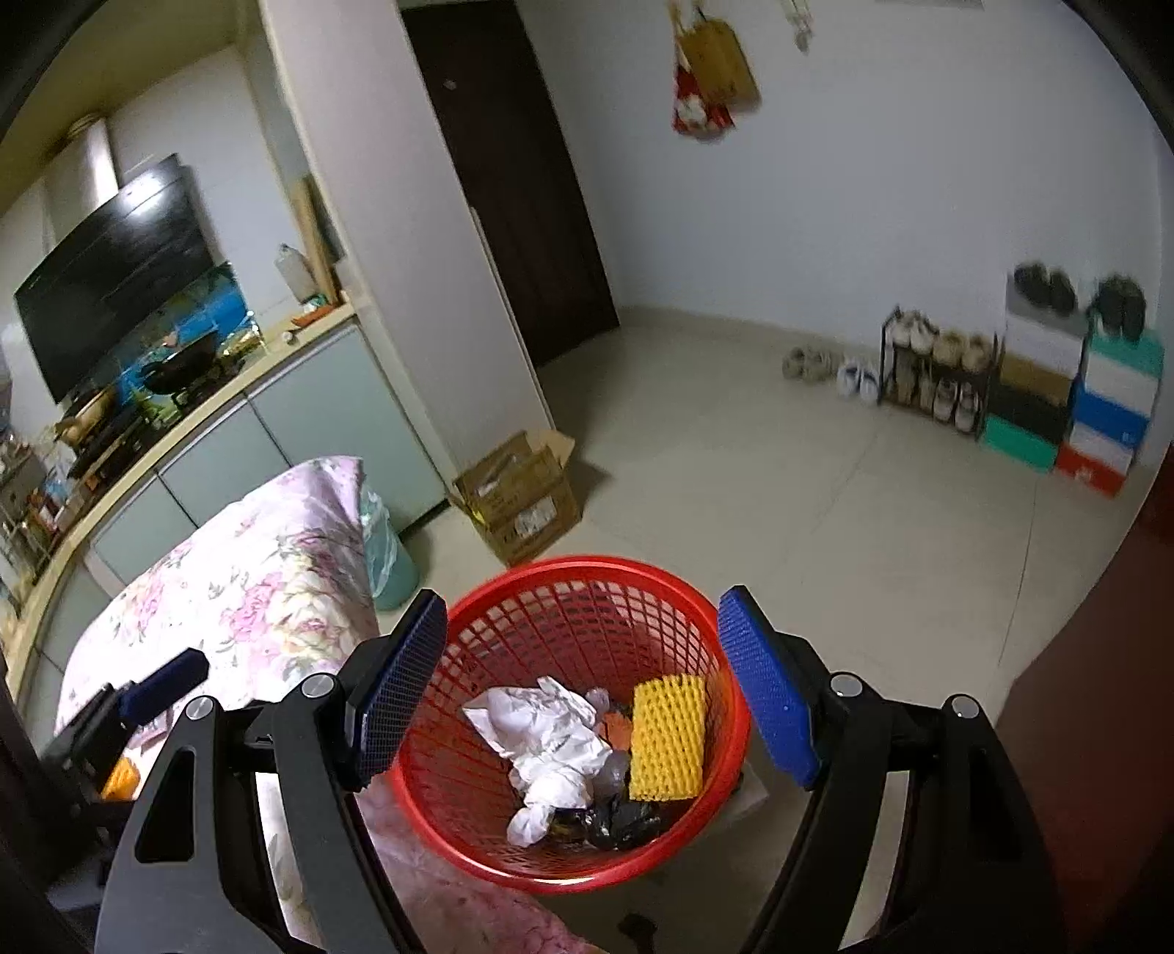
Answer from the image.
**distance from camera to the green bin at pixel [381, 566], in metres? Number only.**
1.135

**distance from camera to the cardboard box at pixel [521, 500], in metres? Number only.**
1.144

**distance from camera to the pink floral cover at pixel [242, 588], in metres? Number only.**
0.341

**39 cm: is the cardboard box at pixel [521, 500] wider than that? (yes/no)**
No

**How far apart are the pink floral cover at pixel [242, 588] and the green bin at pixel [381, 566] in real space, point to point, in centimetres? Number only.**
83.3

